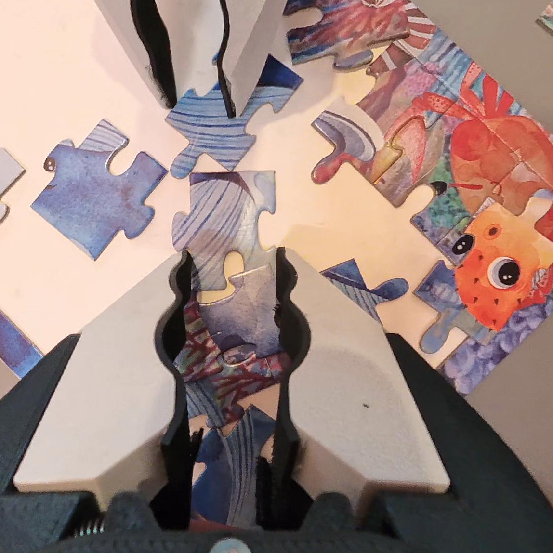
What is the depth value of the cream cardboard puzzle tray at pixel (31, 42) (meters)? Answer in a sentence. From the lens, the cream cardboard puzzle tray at pixel (31, 42) is about 0.153 m away.
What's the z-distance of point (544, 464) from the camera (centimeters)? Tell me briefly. The z-distance from the camera to point (544, 464) is 15.8 cm.
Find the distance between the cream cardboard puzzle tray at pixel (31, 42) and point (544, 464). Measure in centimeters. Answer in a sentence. The vector from the cream cardboard puzzle tray at pixel (31, 42) to point (544, 464) has a length of 26.3 cm.
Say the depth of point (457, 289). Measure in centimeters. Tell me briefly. The camera is separated from point (457, 289) by 16.0 cm.
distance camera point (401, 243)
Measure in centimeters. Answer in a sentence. Relative to the camera, point (401, 243) sits at a depth of 16.0 cm.
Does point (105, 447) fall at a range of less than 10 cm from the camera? Yep.
